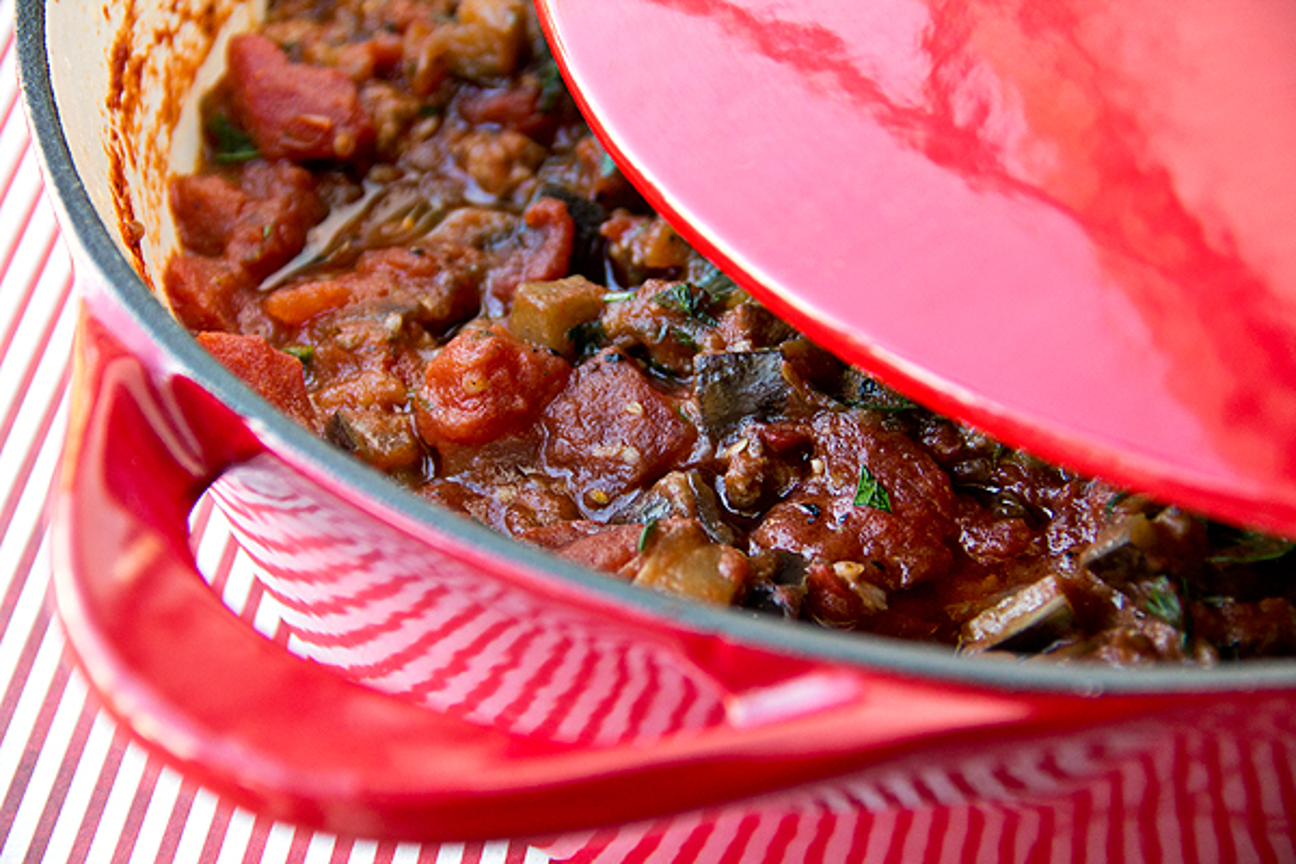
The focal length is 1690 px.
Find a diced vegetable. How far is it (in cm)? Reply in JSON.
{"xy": [554, 312], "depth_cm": 28.2}
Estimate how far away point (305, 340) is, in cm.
29.2
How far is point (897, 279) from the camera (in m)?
0.216
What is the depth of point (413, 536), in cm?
18.6
